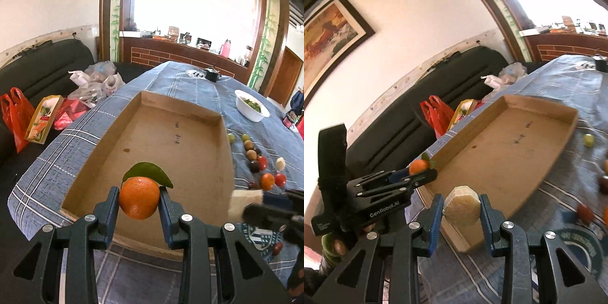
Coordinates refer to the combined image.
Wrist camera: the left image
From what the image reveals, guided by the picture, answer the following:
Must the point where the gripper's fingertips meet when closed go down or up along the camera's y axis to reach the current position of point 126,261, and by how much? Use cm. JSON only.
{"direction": "down", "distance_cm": 9.3}

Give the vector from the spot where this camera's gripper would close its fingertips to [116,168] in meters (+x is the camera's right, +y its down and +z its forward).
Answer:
(-0.042, -0.010, 0.092)

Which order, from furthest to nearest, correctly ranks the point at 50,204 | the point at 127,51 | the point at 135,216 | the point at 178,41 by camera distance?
the point at 127,51, the point at 178,41, the point at 50,204, the point at 135,216

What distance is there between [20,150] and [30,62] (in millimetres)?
632

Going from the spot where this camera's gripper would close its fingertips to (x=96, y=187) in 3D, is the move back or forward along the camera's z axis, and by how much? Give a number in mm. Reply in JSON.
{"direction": "forward", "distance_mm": 66}

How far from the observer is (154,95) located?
0.326m

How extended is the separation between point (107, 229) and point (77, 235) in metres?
0.018

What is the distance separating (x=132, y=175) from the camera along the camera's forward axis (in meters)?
0.118

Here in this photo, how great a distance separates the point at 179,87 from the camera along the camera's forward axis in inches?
17.73

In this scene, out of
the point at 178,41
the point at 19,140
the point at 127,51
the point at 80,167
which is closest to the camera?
the point at 80,167

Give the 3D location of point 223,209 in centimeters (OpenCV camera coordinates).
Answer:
(10.6, 8.2, 18.0)

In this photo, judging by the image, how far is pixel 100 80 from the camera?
2.912 feet

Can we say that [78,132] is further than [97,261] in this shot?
Yes

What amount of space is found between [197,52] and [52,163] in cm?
126.7

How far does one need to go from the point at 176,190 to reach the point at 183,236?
0.143 metres

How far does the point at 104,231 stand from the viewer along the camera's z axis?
0.070 metres

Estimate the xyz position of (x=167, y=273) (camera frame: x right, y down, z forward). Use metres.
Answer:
(0.023, 0.146, 0.128)

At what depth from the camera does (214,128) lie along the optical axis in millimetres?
326

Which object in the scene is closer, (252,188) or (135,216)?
(135,216)

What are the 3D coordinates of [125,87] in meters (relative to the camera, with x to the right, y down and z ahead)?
(-0.075, -0.192, 0.392)

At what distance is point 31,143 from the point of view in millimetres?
603

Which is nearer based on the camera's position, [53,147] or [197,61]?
[53,147]

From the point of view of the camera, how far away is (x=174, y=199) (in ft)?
0.654

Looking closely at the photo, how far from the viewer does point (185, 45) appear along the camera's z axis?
947 millimetres

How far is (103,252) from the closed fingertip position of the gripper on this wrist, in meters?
0.093

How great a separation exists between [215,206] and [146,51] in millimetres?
1352

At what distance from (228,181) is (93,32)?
6.313ft
